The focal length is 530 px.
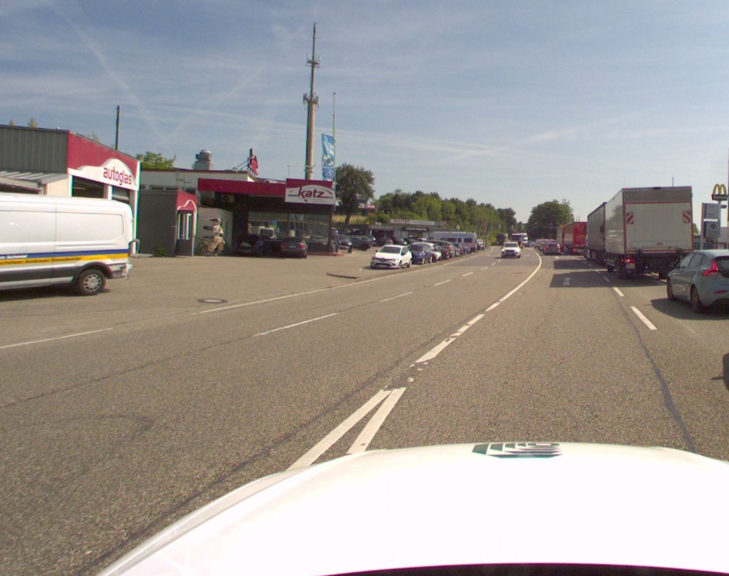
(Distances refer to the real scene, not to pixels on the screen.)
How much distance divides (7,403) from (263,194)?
29.9 metres

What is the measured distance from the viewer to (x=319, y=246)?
1656 inches

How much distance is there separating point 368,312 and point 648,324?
6418 millimetres

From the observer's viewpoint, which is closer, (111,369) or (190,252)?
(111,369)

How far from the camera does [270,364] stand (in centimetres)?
766

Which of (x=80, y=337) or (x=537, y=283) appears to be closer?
(x=80, y=337)

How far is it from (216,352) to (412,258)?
1072 inches

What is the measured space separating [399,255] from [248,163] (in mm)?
15956

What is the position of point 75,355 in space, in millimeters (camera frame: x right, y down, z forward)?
(-3999, 913, 9340)

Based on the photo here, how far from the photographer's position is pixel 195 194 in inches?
1618

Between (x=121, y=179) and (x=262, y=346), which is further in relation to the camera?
(x=121, y=179)

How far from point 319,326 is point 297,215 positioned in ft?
104

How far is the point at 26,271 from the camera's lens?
49.4 feet

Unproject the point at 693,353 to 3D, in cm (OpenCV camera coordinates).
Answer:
(447, 94, 652)

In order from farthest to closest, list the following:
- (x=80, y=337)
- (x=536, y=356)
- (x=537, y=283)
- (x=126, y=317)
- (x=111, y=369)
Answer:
1. (x=537, y=283)
2. (x=126, y=317)
3. (x=80, y=337)
4. (x=111, y=369)
5. (x=536, y=356)

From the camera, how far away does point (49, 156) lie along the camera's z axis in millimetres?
22721

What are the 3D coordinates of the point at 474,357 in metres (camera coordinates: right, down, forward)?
(1.53, 0.94, 7.22)

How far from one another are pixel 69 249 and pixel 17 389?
30.7ft

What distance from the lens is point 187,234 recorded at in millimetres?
33738

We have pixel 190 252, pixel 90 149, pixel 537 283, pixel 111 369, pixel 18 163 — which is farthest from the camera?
pixel 190 252

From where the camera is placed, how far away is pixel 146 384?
6977 mm

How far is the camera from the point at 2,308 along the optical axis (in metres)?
14.2

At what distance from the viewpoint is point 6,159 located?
892 inches
